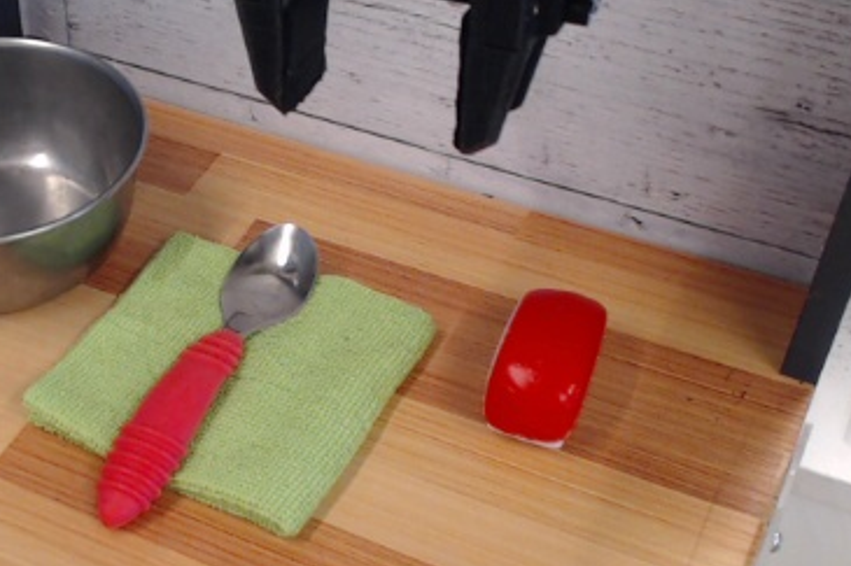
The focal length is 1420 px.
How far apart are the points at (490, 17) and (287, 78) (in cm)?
6.5
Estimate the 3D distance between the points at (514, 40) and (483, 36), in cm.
0.7
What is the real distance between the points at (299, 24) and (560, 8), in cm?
7.3
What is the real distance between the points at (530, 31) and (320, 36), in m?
0.07
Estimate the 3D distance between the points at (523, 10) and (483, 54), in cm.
1.6
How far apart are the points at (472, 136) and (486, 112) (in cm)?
0.9
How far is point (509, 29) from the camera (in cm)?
33.3
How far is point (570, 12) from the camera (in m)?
0.33
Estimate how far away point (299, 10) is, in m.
0.37
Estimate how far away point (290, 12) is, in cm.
36.8
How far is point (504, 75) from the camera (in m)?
0.34
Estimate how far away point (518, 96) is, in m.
0.37
